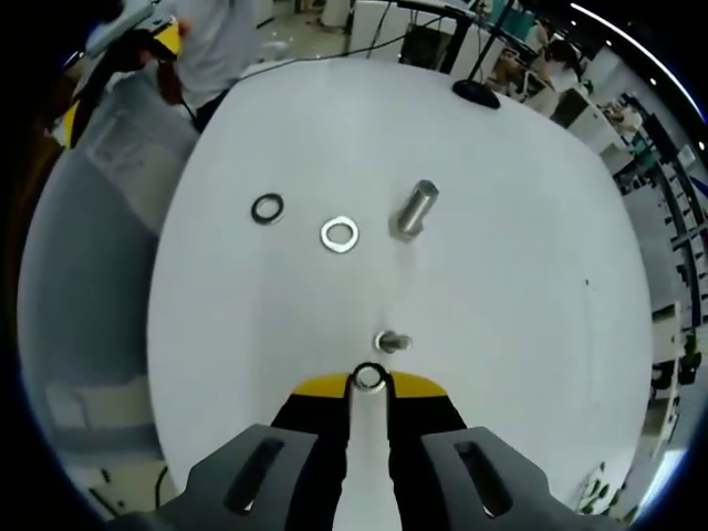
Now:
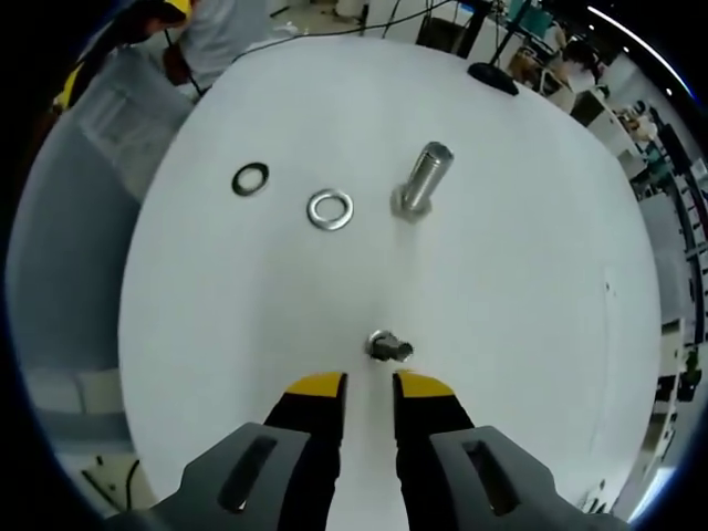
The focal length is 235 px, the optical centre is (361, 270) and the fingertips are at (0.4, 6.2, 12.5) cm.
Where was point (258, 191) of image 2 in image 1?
[275, 220]
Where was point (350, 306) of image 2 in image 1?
[359, 314]
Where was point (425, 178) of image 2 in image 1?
[417, 208]
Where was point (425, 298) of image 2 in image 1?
[420, 304]
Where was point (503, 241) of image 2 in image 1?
[486, 251]
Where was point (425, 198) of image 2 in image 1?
[418, 222]
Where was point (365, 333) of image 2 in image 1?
[371, 334]
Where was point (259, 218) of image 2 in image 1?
[277, 244]
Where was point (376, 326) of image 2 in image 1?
[381, 328]
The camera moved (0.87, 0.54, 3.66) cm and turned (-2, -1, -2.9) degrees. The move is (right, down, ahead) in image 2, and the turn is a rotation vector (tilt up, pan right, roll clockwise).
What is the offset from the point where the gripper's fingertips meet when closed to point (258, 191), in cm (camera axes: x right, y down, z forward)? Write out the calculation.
Same point in image 1: (275, 220)
Lens distortion: too large to triangulate
Depth by eye ≈ 16.9 cm
Right of the camera ≈ -8.3 cm
Down from the camera ≈ -6.4 cm
Offset = (right, down, depth) − fingertips = (-8.3, -6.4, 16.9) − (0.4, 6.2, 12.5) = (-8.7, -12.6, 4.4) cm
If I closed now, would that point be between the fingertips? no
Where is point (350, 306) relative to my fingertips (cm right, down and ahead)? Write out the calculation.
Same point in image 1: (359, 314)
Lens distortion: too large to triangulate
Depth by eye ≈ 15.4 cm
Right of the camera = (x − centre x) × depth / focal length = (350 − 361) × 15.4 / 235 = -0.7 cm
Down from the camera = (y − centre y) × depth / focal length = (306 − 270) × 15.4 / 235 = 2.4 cm
Offset = (right, down, depth) − fingertips = (-0.7, 2.4, 15.4) − (0.4, 6.2, 12.5) = (-1.1, -3.8, 2.9) cm
If I closed now, would that point be between the fingertips? no
